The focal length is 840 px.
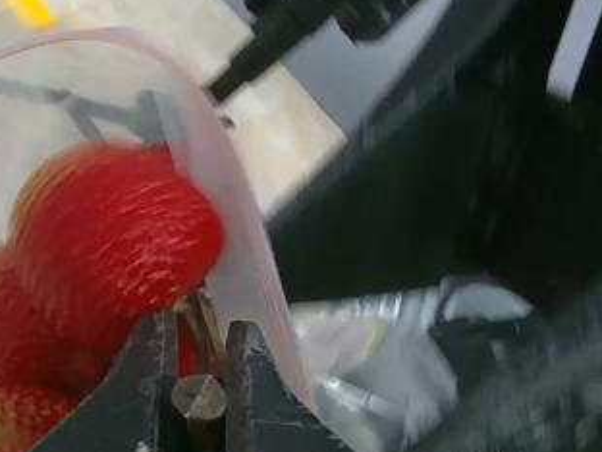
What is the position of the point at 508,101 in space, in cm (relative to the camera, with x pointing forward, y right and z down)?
(18.9, 4.5, -2.7)

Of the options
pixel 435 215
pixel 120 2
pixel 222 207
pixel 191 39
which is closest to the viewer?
pixel 222 207

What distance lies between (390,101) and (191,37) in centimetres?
43.7

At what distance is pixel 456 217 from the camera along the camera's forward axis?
7.81 inches

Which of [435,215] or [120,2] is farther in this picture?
[120,2]

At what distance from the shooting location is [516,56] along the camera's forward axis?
18.4 cm

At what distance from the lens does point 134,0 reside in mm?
564

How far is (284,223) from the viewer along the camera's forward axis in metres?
0.171

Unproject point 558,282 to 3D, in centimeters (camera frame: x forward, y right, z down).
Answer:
(19.7, 5.7, 1.3)

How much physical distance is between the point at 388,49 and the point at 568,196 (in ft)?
1.699

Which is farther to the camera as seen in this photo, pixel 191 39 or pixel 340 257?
pixel 191 39

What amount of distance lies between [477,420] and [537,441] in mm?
12

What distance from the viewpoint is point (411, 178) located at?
18.4cm

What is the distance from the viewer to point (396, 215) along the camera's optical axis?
187 millimetres

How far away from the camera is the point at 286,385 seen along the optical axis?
0.356 feet

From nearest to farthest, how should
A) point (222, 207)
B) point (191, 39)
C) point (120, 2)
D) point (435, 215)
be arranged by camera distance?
point (222, 207) < point (435, 215) < point (120, 2) < point (191, 39)

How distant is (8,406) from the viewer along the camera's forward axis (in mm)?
152

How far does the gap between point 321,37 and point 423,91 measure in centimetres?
53.8

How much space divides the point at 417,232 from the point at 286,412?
0.328ft

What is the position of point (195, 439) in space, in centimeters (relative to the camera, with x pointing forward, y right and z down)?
(11.2, -1.4, 2.9)

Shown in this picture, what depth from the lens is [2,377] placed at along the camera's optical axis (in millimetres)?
159
